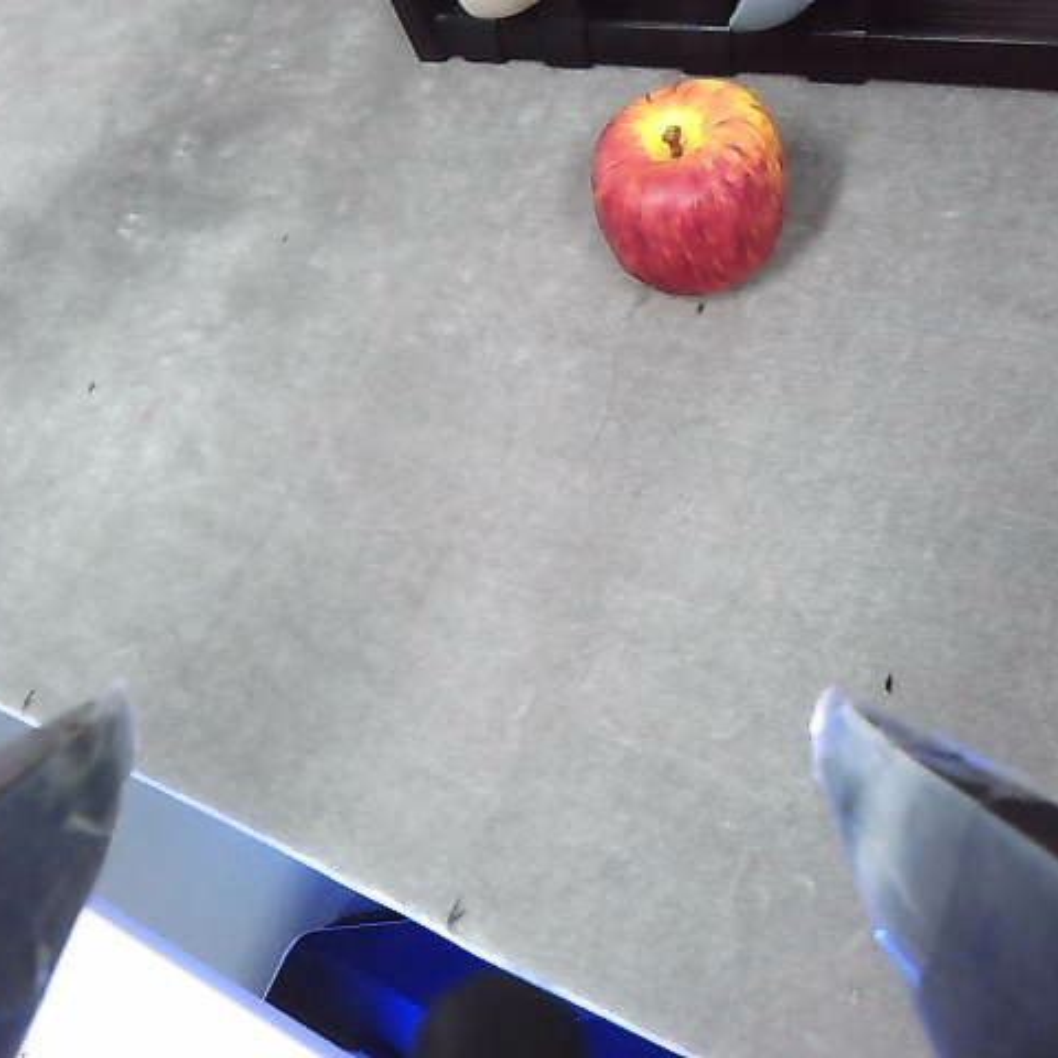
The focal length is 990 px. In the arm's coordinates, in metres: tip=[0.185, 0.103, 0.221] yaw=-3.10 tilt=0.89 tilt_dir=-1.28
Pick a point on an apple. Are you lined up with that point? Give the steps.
Apple: pixel (688, 159)
Spot straight below the gripper: (677, 911)
Offset right in the image ≈ 0.033 m
Offset up in the image ≈ 0.238 m
Image right, in the arm's axes = (cos(yaw), sin(yaw)) = (cos(-3.10), sin(-3.10)) = (-0.999, -0.042)
Image up, in the arm's axes = (-sin(yaw), cos(yaw)) = (0.042, -0.999)
Move = offset right × image right + offset up × image up = 0.033 × (-0.999, -0.042) + 0.238 × (0.042, -0.999) = (-0.023, -0.239) m
Target = tip + move = (0.185, 0.103) + (-0.023, -0.239) = (0.162, -0.136) m
Distance to move = √((-0.023)² + (-0.239)²) = 0.240 m
Lined up (within 0.02 m)? 0.240 ≥ 0.02, so no
